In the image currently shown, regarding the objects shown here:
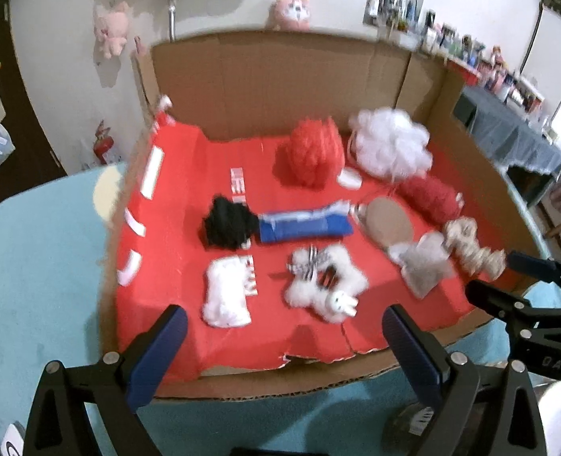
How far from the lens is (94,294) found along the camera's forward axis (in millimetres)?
165

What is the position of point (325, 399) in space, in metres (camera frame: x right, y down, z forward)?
(0.031, 0.118, 0.137)

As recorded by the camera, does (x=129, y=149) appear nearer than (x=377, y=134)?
No

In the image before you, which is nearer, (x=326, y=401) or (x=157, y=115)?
(x=326, y=401)

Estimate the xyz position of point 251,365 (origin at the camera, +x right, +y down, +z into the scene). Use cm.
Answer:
(-1.8, 8.5, 13.3)

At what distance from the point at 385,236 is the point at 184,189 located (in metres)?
0.184

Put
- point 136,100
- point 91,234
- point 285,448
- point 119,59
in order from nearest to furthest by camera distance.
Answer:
point 285,448 → point 91,234 → point 119,59 → point 136,100

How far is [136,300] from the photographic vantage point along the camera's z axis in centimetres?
13.6

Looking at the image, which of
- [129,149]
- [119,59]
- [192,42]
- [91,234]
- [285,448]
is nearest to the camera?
[285,448]

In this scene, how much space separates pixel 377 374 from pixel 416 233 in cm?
15.6

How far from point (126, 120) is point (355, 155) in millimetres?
1246

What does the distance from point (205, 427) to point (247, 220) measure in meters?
0.158

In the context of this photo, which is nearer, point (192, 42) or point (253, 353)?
point (253, 353)

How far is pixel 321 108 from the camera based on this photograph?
10.27 inches

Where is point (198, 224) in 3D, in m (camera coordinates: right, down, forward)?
(-0.070, -0.004, 0.200)

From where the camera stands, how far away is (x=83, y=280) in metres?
0.171

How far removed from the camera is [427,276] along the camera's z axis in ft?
0.591

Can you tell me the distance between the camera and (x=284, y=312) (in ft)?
0.554

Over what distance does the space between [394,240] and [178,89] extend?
0.260 meters

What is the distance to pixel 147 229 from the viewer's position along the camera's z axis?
16.9 centimetres

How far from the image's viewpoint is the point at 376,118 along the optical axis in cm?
23.2

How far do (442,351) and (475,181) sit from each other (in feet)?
0.839

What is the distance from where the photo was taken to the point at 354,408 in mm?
133
